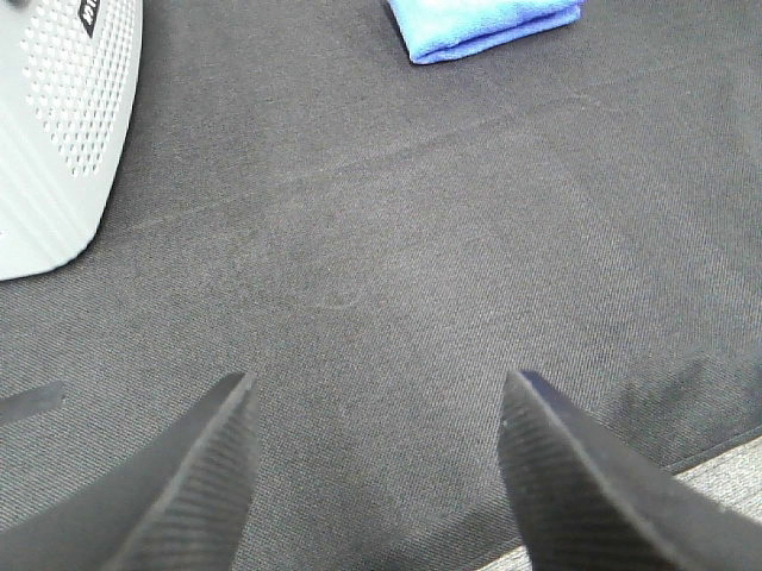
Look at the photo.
Could you work out how far sideways the hand must move to line up with the basket near column 58, row 131? 0.186 m to the left
Could you work out how far sideways the hand must move to line up with the towel near column 482, row 27? 0.093 m to the right
How far ahead along the tool axis is the basket near column 58, row 131 from the TCP? roughly 0.258 m
distance camera the towel near column 482, row 27 roughly 0.495 m
